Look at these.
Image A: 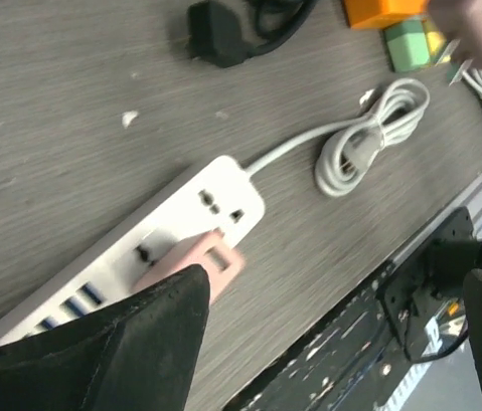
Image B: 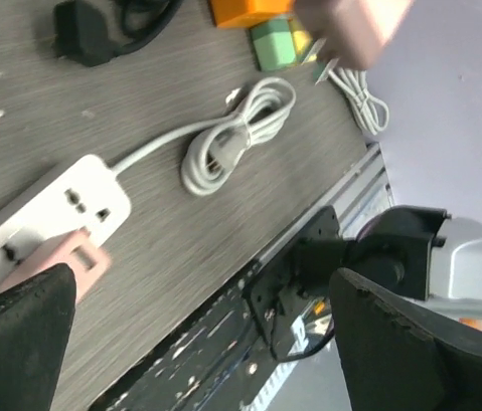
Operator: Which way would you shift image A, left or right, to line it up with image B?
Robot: left
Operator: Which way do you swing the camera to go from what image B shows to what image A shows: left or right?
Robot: left
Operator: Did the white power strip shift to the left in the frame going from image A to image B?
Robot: yes
